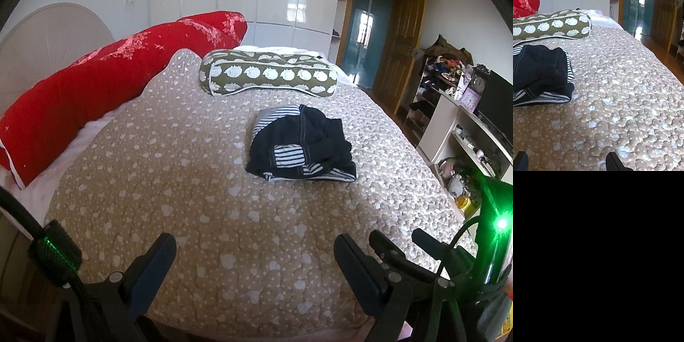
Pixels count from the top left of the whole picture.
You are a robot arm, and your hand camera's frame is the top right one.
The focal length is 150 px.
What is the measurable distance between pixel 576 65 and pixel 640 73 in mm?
150

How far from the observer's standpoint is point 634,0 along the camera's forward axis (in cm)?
270.2

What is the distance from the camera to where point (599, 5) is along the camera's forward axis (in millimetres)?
1945

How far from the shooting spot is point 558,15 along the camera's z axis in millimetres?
501

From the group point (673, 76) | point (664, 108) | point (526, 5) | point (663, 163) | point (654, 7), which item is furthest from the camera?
point (654, 7)

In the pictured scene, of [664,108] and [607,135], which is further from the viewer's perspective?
[664,108]

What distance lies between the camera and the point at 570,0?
1840 millimetres

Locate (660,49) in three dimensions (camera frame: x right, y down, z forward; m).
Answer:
(1.089, -0.661, 2.339)

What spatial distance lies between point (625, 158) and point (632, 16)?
3.262m

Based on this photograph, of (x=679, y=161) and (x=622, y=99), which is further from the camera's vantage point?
(x=622, y=99)

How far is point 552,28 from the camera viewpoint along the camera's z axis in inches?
18.63

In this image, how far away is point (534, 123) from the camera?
0.627 feet

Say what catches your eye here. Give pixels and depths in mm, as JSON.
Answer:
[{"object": "olive bolster pillow", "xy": [539, 29], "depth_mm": 456}]

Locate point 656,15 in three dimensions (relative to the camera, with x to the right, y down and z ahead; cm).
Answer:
(126.5, -148.6, 263.1)

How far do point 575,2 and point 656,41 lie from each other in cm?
171.7

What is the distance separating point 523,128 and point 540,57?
0.131 metres

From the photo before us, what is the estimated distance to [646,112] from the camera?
235 mm

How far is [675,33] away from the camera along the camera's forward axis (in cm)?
210.9
